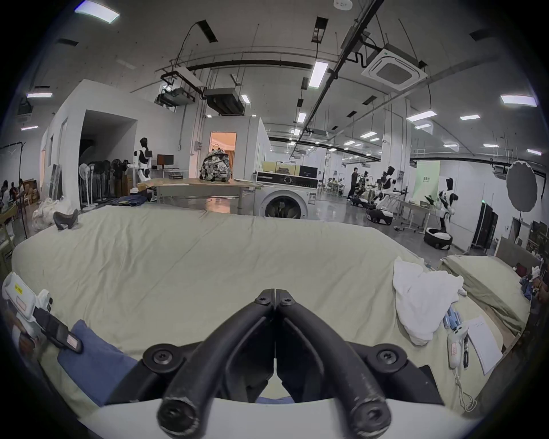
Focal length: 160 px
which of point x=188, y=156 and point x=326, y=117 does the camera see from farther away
point x=326, y=117
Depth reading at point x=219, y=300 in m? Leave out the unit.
0.33
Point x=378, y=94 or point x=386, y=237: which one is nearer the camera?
point x=386, y=237
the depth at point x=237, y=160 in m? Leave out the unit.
6.12
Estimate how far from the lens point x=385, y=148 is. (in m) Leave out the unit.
5.32
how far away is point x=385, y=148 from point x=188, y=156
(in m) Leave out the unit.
7.89
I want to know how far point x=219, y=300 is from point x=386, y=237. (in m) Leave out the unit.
0.98
